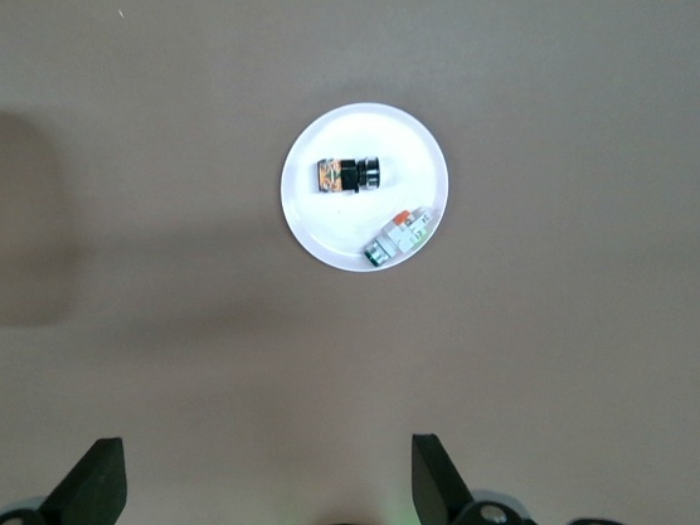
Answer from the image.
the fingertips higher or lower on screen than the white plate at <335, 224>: lower
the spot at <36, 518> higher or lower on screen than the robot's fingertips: lower
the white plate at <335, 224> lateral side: right
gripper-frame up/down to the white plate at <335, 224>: up: 6.2 cm
